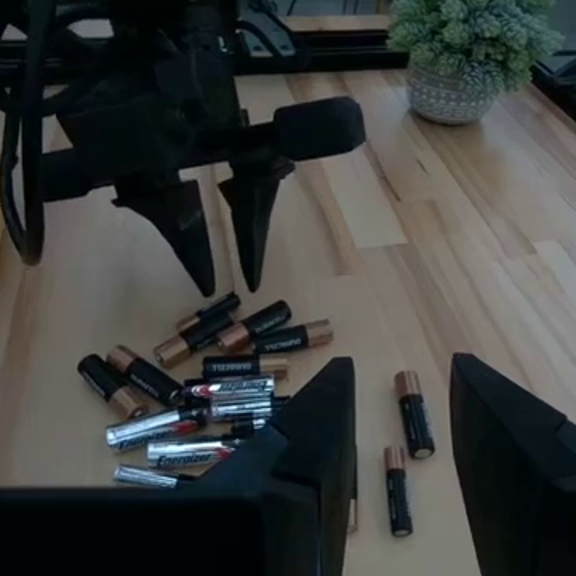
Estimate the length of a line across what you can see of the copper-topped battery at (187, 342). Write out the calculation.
Real size: about 4.8 cm
Endpoints: (159, 360), (229, 318)
Size in pixels = sqrt((229 - 159)^2 + (360 - 318)^2) = 82 px
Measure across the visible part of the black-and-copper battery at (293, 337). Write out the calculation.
Real size: about 4.8 cm
Endpoints: (254, 346), (332, 330)
Size in pixels = sqrt((332 - 254)^2 + (346 - 330)^2) = 80 px
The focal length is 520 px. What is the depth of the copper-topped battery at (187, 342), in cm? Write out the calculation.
Depth = focal length * real size / size in pixels = 520 * 4.8 / 82 = 30.4 cm
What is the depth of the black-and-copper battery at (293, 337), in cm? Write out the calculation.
Depth = focal length * real size / size in pixels = 520 * 4.8 / 80 = 31.2 cm
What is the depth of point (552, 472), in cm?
6.1
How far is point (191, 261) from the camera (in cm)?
31.3
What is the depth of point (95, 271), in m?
0.35
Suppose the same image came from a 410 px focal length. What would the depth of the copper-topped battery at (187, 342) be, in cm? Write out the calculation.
Depth = focal length * real size / size in pixels = 410 * 4.8 / 82 = 24.0 cm
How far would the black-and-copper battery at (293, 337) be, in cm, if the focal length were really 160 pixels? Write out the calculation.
Depth = focal length * real size / size in pixels = 160 * 4.8 / 80 = 9.6 cm
